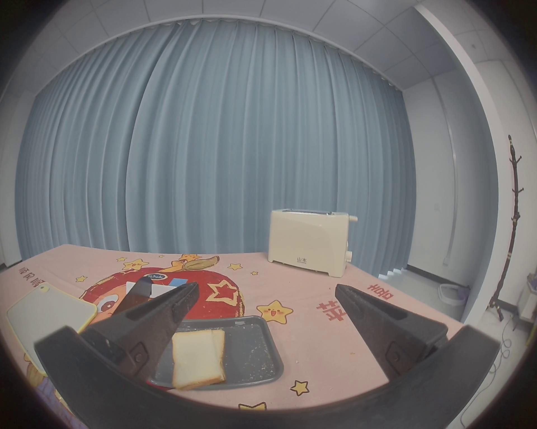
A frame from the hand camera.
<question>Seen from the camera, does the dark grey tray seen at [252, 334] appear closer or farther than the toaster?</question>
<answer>Closer</answer>
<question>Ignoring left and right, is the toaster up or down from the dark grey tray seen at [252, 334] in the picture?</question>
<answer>Up</answer>
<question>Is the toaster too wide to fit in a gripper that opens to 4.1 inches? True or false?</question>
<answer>True</answer>
